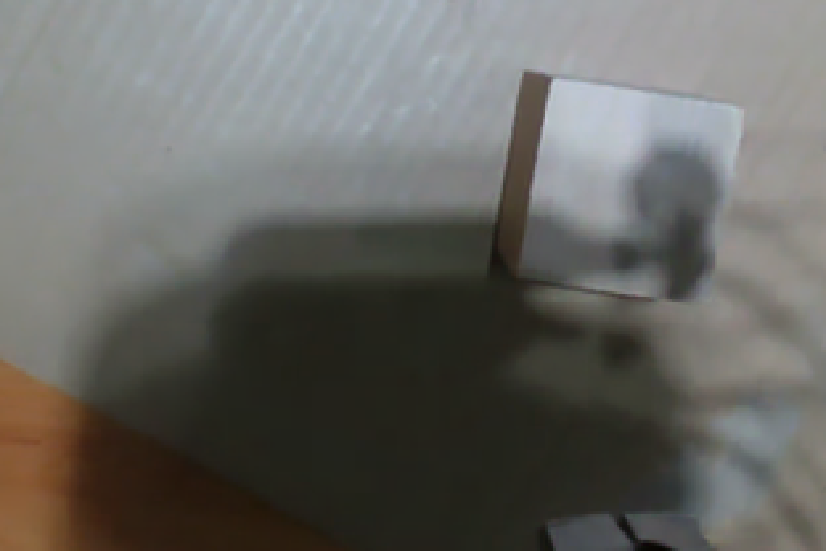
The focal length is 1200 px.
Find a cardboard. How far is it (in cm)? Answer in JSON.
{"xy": [160, 165], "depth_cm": 39.8}
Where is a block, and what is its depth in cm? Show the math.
Position in the image: (623, 152)
Endpoints: (601, 292), (634, 88)
Span in pixels = √((634 - 601)² + (292 - 88)²) = 207 px
Physical span ≈ 6.0 cm
Distance from the camera = focal length · physical span / span in pixels = 1200 · 6.0 / 207 = 34.8 cm
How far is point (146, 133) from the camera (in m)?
0.396
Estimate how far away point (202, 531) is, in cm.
42.8
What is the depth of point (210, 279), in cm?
40.7
